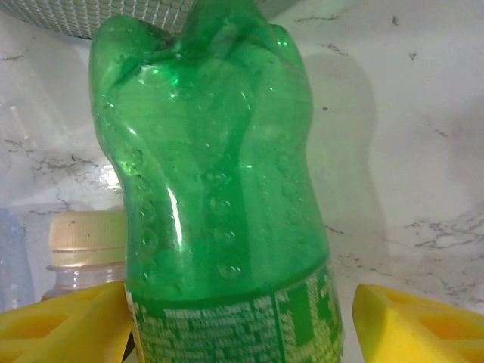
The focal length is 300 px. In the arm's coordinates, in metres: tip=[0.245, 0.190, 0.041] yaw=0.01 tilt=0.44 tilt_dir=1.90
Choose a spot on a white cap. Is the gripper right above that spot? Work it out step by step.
White cap: at (86, 238)
Going straight down, the gripper lands at: (243, 298)
Offset right in the picture ≈ -0.052 m
Offset up in the picture ≈ 0.018 m
Picture right, in the arm's axes = (cos(yaw), sin(yaw)) = (cos(0.01), sin(0.01)) = (1.000, 0.010)
Picture up, in the arm's axes = (-sin(yaw), cos(yaw)) = (-0.010, 1.000)
Move = offset right × picture right + offset up × picture up = -0.052 × (1.000, 0.010) + 0.018 × (-0.010, 1.000) = (-0.052, 0.017) m
Target = tip + move = (0.245, 0.190) + (-0.052, 0.017) = (0.193, 0.207) m
Distance to move = √((-0.052)² + 0.017²) = 0.055 m
Lined up (within 0.02 m)? 0.055 ≥ 0.02, so no
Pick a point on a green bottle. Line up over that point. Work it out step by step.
Green bottle: at (202, 113)
Going straight down, the gripper lands at: (243, 298)
Offset right in the picture ≈ -0.006 m
Offset up in the picture ≈ 0.053 m
Picture right, in the arm's axes = (cos(yaw), sin(yaw)) = (cos(0.01), sin(0.01)) = (1.000, 0.010)
Picture up, in the arm's axes = (-sin(yaw), cos(yaw)) = (-0.010, 1.000)
Move = offset right × picture right + offset up × picture up = -0.006 × (1.000, 0.010) + 0.053 × (-0.010, 1.000) = (-0.007, 0.053) m
Target = tip + move = (0.245, 0.190) + (-0.007, 0.053) = (0.238, 0.243) m
Distance to move = √((-0.007)² + 0.053²) = 0.053 m
Lined up before moving (within 0.02 m)? 0.053 ≥ 0.02, so no
